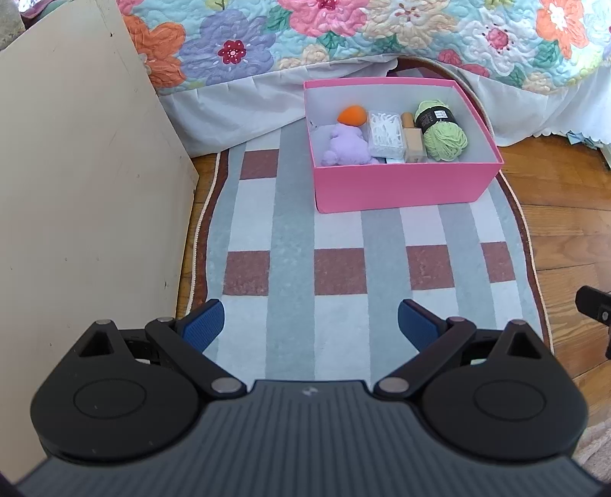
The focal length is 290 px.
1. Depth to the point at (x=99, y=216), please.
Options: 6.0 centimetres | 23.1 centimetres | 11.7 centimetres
23.1 centimetres
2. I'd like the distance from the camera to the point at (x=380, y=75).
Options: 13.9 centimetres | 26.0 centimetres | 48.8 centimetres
48.8 centimetres
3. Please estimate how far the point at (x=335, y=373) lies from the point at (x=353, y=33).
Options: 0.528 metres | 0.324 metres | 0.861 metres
0.528 metres
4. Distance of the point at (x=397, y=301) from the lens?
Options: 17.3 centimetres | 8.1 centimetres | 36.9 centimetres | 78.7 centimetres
36.9 centimetres
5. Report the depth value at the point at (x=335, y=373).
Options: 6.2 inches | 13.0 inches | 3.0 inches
13.0 inches
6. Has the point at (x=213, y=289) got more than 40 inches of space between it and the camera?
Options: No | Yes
No
